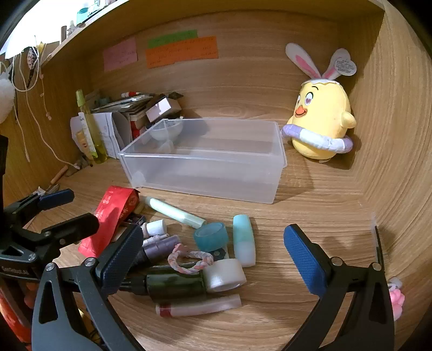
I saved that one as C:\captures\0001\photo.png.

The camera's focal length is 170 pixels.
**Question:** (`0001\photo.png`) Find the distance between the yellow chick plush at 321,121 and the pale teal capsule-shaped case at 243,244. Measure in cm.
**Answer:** 25.0 cm.

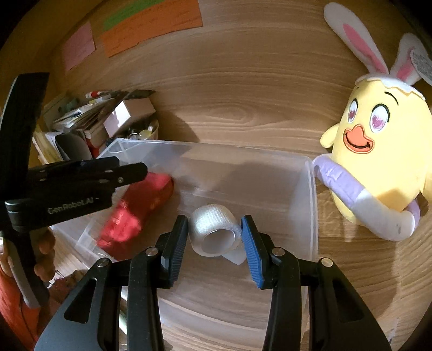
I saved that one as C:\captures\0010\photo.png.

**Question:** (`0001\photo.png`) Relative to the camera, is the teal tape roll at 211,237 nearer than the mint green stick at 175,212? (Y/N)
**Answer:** Y.

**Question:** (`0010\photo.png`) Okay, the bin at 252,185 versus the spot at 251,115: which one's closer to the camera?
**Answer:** The bin at 252,185.

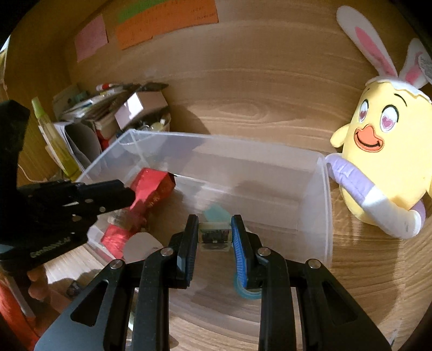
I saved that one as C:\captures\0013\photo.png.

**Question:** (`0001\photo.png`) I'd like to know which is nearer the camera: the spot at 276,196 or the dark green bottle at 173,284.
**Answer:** The dark green bottle at 173,284.

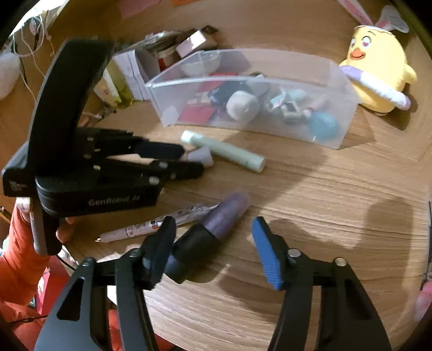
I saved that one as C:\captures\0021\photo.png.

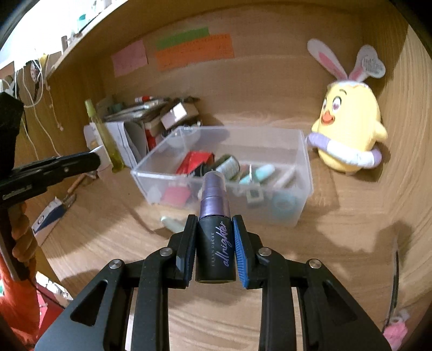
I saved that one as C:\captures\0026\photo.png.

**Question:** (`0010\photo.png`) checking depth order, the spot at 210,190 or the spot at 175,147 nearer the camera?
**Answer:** The spot at 175,147.

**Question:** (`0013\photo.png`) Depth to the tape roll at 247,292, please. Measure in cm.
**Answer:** 11.8 cm.

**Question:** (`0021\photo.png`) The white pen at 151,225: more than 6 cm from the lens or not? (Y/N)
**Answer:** Y.

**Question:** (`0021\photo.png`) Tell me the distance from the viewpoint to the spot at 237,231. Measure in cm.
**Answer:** 13.4 cm.

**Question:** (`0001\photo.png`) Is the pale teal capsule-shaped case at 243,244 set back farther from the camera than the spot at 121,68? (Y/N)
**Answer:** N.

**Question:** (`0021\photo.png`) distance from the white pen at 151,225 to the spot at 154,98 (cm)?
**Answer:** 17.0 cm.

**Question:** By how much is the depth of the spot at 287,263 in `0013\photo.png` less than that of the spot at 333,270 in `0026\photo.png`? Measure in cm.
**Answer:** 7.3 cm.

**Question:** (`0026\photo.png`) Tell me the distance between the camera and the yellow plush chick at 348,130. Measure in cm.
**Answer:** 19.3 cm.

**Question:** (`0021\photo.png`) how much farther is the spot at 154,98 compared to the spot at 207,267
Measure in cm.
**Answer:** 8.5 cm.

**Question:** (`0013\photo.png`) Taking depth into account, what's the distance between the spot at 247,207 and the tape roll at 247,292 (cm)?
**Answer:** 10.3 cm.

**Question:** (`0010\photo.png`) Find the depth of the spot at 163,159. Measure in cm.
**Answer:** 20.9 cm.

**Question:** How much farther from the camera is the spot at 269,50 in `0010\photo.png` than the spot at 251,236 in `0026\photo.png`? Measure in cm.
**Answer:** 7.2 cm.

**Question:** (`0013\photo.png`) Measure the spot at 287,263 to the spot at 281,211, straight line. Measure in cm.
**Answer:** 12.4 cm.

